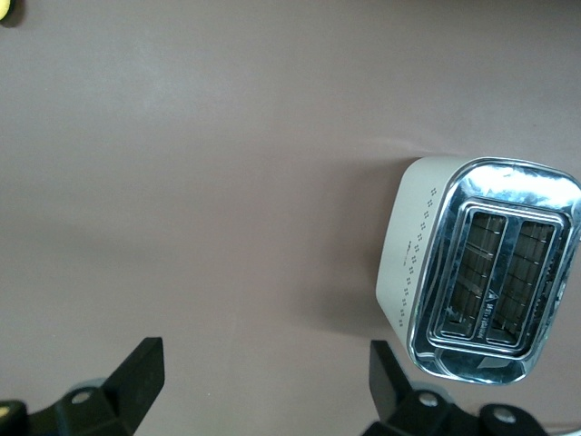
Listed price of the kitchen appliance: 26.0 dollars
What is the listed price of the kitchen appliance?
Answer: The listed price is 26.0 dollars.
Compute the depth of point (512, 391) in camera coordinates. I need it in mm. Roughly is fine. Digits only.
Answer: 595
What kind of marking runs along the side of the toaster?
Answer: Small dark dotted patterns
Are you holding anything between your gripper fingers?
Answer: No, nothing.
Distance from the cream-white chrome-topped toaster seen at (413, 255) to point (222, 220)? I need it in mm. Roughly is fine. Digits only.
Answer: 281
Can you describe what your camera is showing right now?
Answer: A white toaster with a shiny chrome top sits on a plain pale grey surface, with my two black gripper fingers at the bottom edge and a bit of something yellow in the top left corner.
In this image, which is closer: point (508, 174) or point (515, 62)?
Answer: point (508, 174)
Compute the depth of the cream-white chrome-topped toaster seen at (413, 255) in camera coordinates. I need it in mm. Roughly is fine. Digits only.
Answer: 404
